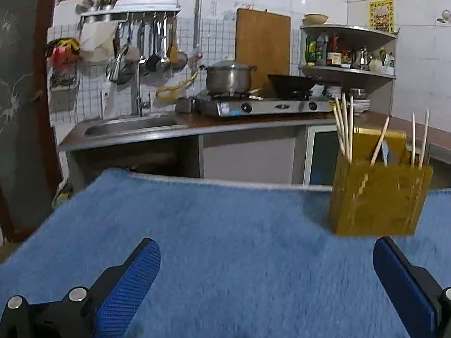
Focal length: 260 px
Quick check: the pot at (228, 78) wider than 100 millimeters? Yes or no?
Yes

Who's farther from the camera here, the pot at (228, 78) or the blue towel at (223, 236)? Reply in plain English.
I think the pot.

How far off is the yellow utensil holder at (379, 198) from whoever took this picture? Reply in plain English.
Around 373 millimeters.

